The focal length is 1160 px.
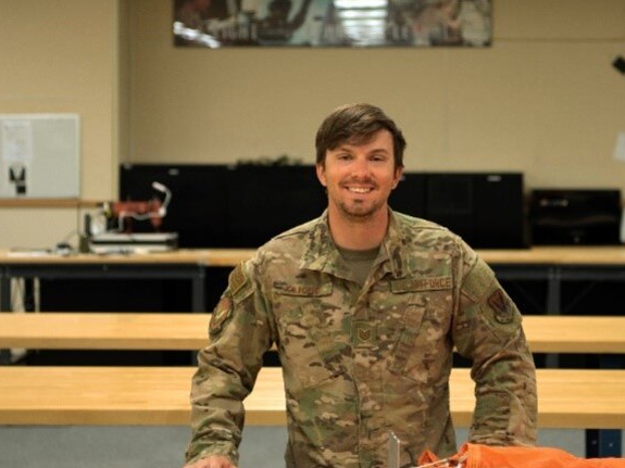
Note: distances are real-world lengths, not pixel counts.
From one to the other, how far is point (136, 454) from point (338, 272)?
3.69 metres

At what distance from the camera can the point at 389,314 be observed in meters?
2.35

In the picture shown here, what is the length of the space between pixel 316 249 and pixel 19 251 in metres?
5.94

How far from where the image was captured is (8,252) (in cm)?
793

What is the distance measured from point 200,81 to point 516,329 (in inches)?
279

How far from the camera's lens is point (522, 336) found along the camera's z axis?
7.88 ft

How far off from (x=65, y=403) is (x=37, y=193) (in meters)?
6.10

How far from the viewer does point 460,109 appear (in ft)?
29.8

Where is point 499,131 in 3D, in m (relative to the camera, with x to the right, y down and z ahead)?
(1.47, -0.80, 9.09)

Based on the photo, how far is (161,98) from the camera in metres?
9.25

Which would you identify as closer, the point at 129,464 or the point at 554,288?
the point at 129,464

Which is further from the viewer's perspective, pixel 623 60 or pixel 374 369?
pixel 623 60

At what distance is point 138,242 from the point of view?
7.91 meters

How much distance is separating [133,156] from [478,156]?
2732 millimetres

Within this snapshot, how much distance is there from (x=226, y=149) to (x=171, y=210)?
34.9 inches

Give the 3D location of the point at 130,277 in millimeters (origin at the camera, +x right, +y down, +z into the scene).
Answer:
(-1153, 277, 7430)

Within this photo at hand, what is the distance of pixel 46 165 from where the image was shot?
29.4 ft

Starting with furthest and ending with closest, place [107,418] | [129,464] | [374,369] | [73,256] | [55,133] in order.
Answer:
[55,133] > [73,256] > [129,464] > [107,418] > [374,369]

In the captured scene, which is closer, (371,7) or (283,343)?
(283,343)

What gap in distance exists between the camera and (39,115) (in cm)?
894

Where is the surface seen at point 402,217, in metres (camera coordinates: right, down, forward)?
(0.19, -0.03, 2.40)

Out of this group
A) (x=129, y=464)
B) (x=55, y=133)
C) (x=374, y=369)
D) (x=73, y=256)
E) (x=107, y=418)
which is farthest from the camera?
(x=55, y=133)

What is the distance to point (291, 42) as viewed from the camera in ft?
30.0
